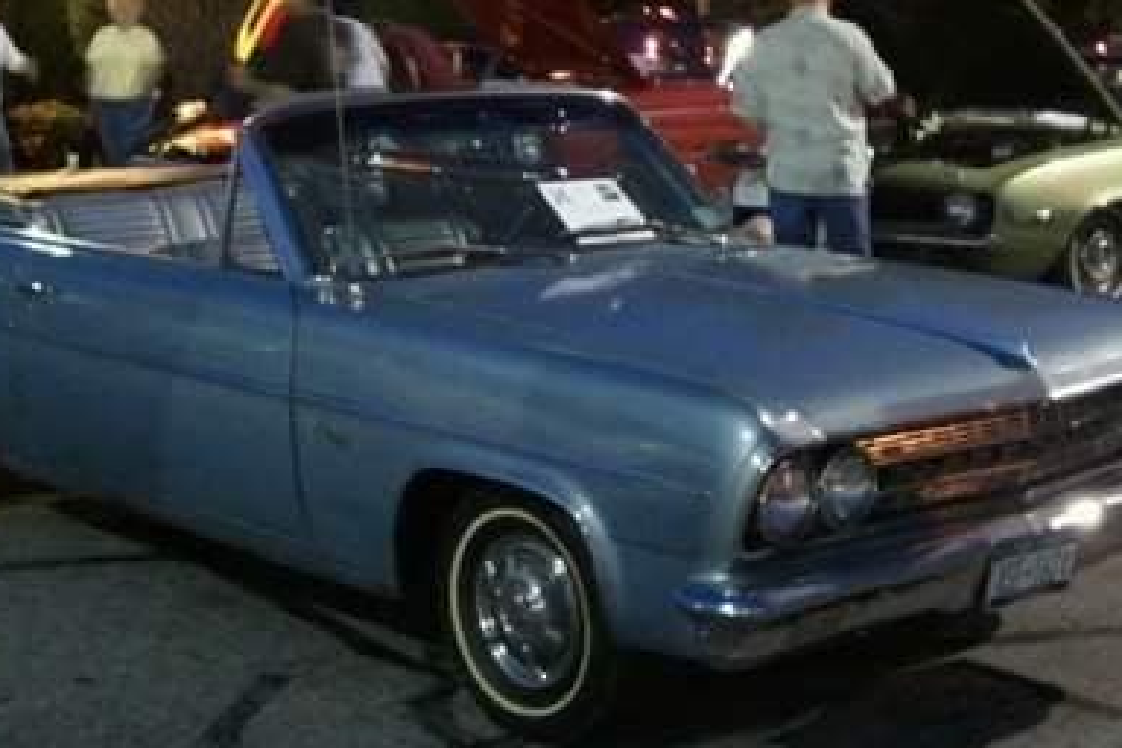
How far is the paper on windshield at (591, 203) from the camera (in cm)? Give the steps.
Edges: (536, 185), (646, 226)
Physical size ≈ 30.9 cm
Size in pixels = √((646 − 536)² + (226 − 185)²) = 117 px
Focal length ≈ 2340 px
Depth = focal length × physical size ÷ size in pixels = 2340 × 30.9 ÷ 117 = 618.0 cm
